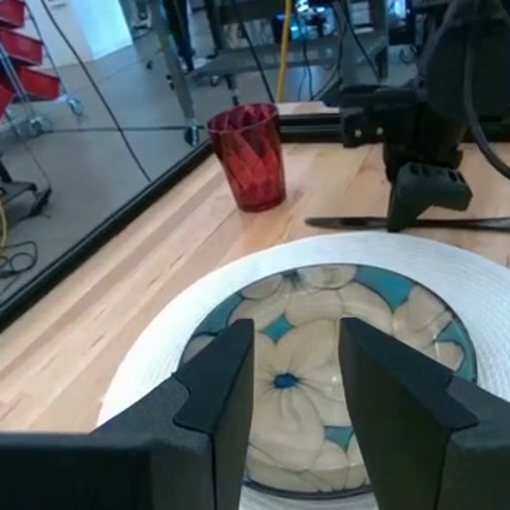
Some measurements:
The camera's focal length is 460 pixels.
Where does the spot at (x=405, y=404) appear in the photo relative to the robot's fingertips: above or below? The spot at (x=405, y=404) appears below the robot's fingertips in the photo.
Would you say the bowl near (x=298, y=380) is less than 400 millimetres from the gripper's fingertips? Yes
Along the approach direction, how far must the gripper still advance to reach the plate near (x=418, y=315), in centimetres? Estimated 22.4 centimetres.
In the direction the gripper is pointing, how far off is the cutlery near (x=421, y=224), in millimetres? 372 millimetres more.
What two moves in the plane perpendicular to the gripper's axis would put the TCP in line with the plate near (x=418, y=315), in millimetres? The in-plane displacement from the gripper axis to the plate near (x=418, y=315) amounts to 115 millimetres to the right and 107 millimetres down.
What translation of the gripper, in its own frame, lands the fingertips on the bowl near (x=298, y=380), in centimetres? In the end effector's own frame, reaching the bowl near (x=298, y=380) takes a move of 2.1 centimetres to the right, 14.8 centimetres down and 19.6 centimetres forward.
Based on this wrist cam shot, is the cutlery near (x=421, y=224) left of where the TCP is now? No
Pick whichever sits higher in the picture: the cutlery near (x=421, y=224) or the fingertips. In the picture, the cutlery near (x=421, y=224) appears higher than the fingertips.
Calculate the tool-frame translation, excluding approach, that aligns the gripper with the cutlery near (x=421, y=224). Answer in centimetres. Move the gripper 16.3 centimetres to the right and 7.6 centimetres down.
